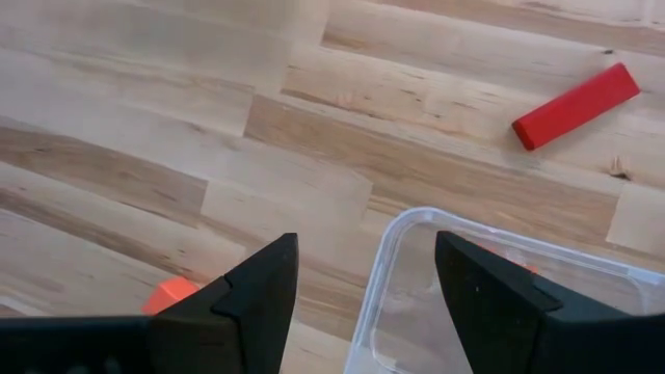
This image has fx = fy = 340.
1. A point further along the ray from the orange block at (174, 289) past the longer red block at (610, 87) lies on which side of the longer red block at (610, 87), left or right?
Right.
2. Does nudging the orange block at (174, 289) on its left side, as the camera sees it, move it farther or closer, relative to the longer red block at (610, 87)?
Closer.
3. Which of the orange block at (174, 289) or the longer red block at (610, 87) has the larger y coordinate if y increases upward in the image?
The longer red block.
4. Zoomed in at the bottom of this image and scrolling up, which of the longer red block at (610, 87) or the orange block at (174, 289) comes into view first?
The orange block.
